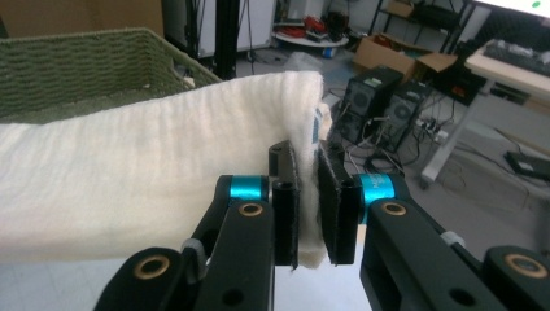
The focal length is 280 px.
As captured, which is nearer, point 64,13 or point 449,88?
point 64,13

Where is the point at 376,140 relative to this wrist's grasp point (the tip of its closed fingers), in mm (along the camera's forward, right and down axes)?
(1540, 591, -91)

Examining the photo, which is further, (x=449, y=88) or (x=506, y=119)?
(x=449, y=88)

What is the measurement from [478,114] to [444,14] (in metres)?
1.427

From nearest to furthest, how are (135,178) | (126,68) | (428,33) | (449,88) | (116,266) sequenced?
(135,178)
(116,266)
(126,68)
(449,88)
(428,33)

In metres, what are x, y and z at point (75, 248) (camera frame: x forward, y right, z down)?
(0.154, -0.110, 0.051)

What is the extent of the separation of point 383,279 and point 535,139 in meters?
1.806

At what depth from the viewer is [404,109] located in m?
1.511

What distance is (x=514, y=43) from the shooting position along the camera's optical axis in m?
2.088

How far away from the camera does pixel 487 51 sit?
1186 millimetres

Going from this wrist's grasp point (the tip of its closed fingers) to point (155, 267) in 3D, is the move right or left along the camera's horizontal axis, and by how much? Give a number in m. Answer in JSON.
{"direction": "left", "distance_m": 0.032}

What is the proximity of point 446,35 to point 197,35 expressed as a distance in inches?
91.06

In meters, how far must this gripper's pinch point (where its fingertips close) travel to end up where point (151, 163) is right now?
0.102

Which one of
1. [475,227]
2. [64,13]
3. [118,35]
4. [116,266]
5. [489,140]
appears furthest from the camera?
[489,140]

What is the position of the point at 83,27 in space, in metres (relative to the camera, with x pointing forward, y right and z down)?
(1.528, -1.043, -0.696)

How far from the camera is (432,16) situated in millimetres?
2455

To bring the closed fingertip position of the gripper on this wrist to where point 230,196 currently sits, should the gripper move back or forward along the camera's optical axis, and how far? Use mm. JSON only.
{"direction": "back", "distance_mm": 29}

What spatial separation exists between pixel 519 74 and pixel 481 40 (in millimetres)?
1626

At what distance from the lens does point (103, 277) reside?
0.912 ft

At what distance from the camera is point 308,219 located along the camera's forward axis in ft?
0.317

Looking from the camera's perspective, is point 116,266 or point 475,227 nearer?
point 116,266

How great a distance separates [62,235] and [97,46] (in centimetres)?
42.0

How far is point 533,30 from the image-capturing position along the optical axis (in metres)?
1.966

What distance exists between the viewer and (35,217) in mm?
153

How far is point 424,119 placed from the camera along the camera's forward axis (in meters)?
1.934

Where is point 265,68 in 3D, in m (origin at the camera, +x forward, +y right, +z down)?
(2.403, -0.079, -0.742)

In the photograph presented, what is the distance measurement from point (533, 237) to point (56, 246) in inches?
71.07
